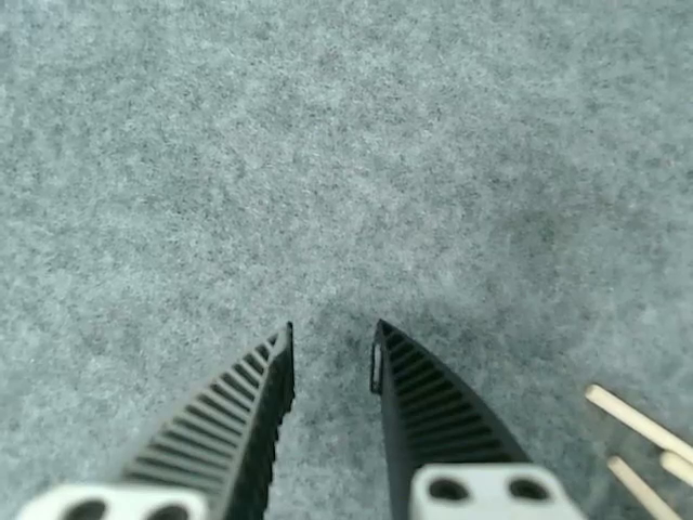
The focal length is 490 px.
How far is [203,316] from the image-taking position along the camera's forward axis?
15.3cm

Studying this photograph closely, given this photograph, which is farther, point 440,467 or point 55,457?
point 55,457

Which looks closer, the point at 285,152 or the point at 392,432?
the point at 392,432

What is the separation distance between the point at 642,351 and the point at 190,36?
172 mm

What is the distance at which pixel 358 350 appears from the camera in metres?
0.152

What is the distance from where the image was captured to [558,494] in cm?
6.9

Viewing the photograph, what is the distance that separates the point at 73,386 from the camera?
0.497 ft

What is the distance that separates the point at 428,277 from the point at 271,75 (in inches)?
3.14

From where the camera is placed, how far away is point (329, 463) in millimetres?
153

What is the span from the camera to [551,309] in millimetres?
155

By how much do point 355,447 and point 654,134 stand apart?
0.449 feet

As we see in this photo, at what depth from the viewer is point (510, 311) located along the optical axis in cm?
15.4

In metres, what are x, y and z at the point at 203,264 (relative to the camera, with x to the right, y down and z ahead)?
(-0.042, 0.004, 0.153)

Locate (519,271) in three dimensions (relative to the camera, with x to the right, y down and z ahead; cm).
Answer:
(5.6, 0.6, 15.4)

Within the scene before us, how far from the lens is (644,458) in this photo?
15.4cm

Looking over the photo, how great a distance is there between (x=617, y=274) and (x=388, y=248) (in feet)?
0.239

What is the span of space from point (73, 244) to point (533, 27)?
159 millimetres

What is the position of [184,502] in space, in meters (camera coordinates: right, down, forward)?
(-0.021, 0.034, 0.068)

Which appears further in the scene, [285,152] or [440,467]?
[285,152]

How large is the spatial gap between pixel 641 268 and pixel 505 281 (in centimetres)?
4.4

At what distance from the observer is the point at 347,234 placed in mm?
154
